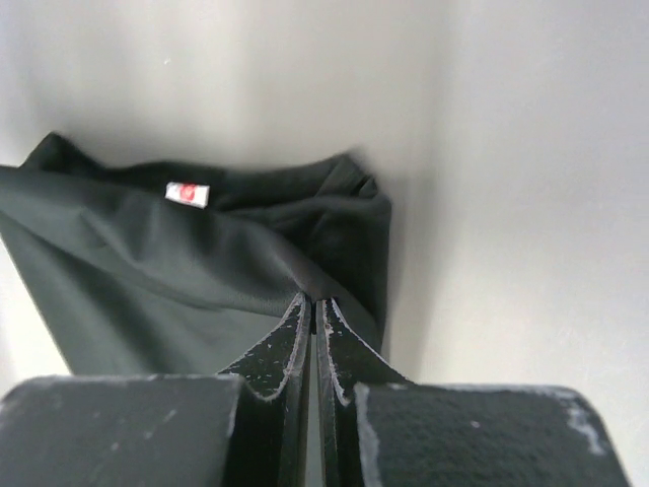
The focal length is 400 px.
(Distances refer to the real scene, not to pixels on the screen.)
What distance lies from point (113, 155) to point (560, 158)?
0.814 ft

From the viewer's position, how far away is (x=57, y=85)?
0.25 metres

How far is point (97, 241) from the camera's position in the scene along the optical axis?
195mm

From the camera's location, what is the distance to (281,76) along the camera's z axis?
194 mm

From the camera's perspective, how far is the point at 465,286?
0.19 m

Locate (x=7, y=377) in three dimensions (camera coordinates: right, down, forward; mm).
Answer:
(-316, 131, 392)

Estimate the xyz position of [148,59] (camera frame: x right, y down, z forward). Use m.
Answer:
(-0.098, -0.104, 0.219)

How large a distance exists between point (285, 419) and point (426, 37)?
0.554ft

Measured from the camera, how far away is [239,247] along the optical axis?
0.581 ft

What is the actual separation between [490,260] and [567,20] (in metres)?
0.10

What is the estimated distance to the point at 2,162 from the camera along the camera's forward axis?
0.29m

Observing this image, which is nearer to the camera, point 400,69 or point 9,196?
point 400,69

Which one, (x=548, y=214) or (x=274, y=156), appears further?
(x=274, y=156)

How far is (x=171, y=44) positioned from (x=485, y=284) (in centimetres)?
20.4

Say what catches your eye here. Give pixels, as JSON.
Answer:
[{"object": "red-and-white tag", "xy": [185, 193]}]

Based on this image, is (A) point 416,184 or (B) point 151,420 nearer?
(B) point 151,420

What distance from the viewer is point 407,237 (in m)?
0.20

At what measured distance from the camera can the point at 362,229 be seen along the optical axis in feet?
0.63
